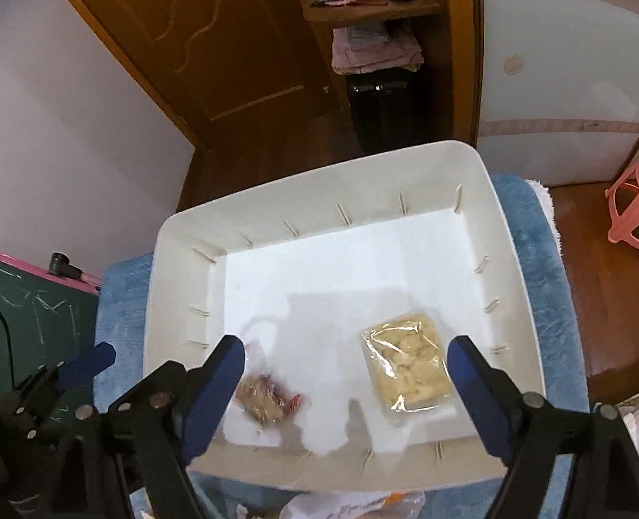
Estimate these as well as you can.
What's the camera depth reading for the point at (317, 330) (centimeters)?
28.2 cm from the camera.
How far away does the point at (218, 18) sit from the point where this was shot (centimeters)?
Depth: 85.8 cm.
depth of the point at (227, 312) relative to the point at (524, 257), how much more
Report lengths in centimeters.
Approximately 9.1 cm.
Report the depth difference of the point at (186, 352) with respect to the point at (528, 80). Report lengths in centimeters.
That's about -20.7 cm.
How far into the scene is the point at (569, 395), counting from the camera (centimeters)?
Its depth is about 17.2 cm.
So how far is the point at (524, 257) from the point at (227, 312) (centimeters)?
Somewhere around 32.1 cm.
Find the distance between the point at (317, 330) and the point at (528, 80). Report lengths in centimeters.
Around 74.8 cm.
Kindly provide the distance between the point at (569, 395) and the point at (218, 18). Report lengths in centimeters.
Estimated: 145.4 cm.
